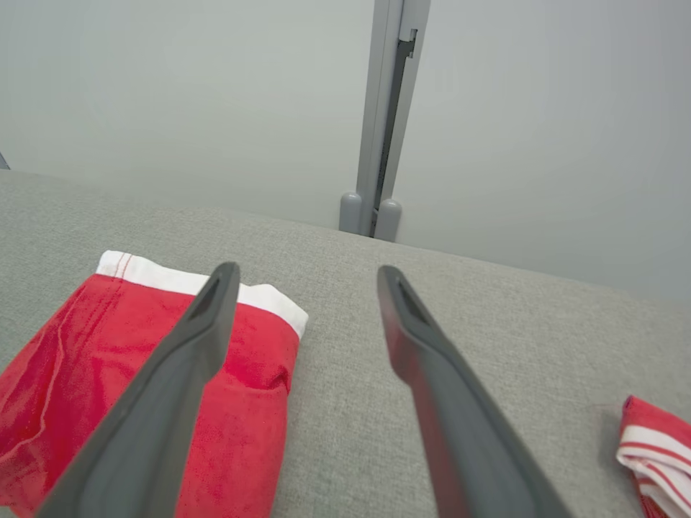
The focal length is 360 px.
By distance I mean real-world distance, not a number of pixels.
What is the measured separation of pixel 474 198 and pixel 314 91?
0.989 ft

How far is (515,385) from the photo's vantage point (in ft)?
0.805

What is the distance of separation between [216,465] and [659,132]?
0.594 metres

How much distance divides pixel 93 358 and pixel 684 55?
0.627m

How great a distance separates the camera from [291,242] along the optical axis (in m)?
0.349

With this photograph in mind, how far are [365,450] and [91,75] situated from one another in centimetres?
78.5

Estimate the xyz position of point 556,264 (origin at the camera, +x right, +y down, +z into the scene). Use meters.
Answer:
(0.350, 0.008, 0.615)

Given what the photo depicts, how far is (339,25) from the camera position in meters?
0.465

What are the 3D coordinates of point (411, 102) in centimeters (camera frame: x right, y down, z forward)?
(9.3, -22.5, 50.9)

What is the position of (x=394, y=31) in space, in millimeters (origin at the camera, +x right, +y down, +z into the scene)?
(63, -300, 461)

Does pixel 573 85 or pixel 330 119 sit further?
pixel 330 119

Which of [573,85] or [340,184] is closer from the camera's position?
[573,85]

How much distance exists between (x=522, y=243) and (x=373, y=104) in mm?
334

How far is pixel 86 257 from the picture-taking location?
29.9 centimetres

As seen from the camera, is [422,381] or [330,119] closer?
[422,381]

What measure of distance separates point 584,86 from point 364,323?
417mm

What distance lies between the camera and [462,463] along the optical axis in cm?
6.0

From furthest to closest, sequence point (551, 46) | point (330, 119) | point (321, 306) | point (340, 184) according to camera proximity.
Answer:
point (340, 184)
point (330, 119)
point (551, 46)
point (321, 306)

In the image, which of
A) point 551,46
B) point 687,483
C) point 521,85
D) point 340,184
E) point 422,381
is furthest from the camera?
point 340,184

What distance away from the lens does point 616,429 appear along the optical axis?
0.750ft

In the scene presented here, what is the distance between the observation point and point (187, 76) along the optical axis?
1.843ft

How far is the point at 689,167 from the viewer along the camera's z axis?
1.538 ft

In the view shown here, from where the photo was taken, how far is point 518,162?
52.4cm
